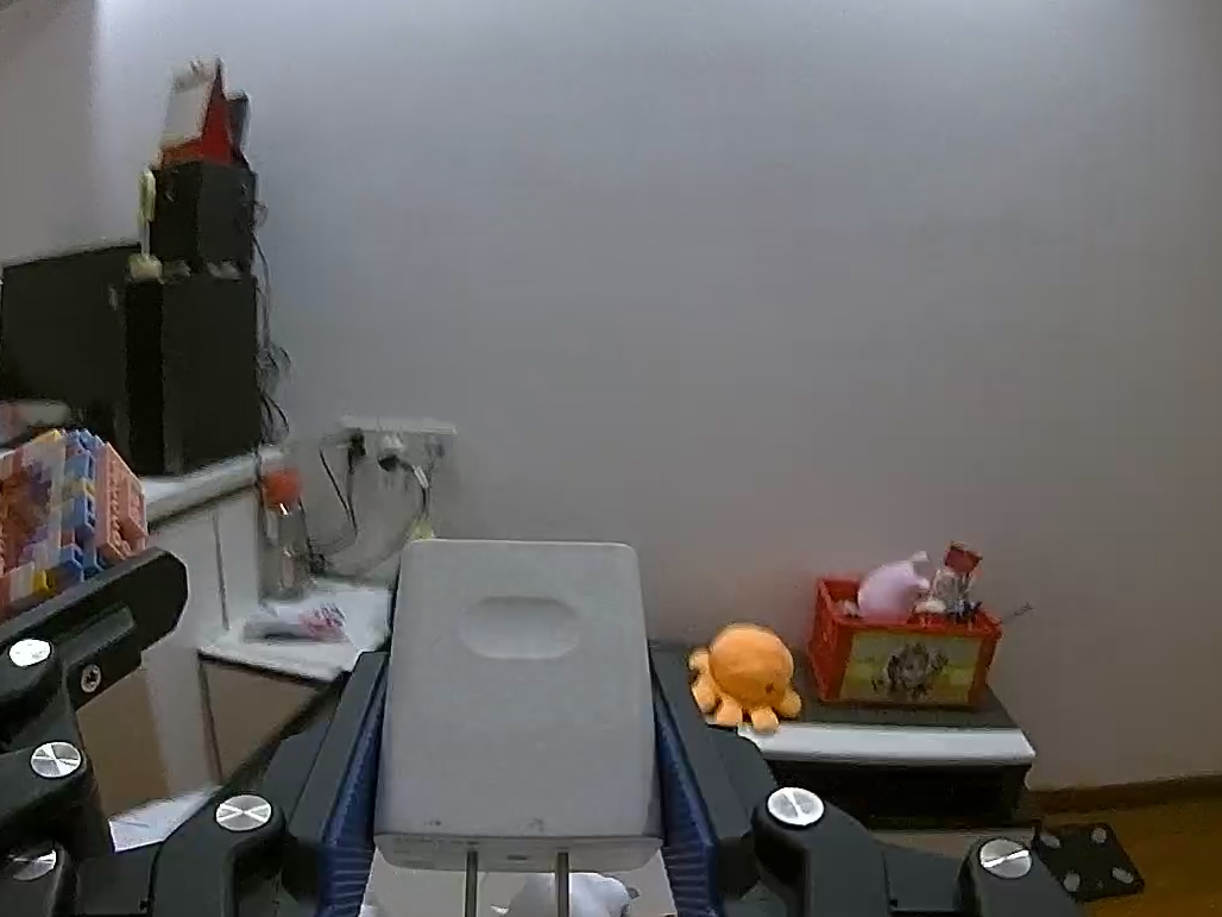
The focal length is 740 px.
[request] If I put my fingers on the right side of the orange plush, from the camera's view, are they between the orange plush and the white plug-in charger?
[reply] no
[request] Pick the item nearer the photo's right edge: the orange plush or the white plug-in charger?
[reply] the orange plush
